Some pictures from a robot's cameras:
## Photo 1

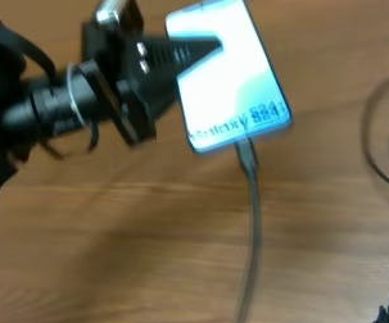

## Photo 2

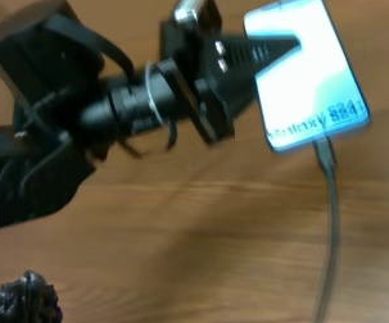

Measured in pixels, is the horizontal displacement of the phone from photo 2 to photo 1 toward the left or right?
left
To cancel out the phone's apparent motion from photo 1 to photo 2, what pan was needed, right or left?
right
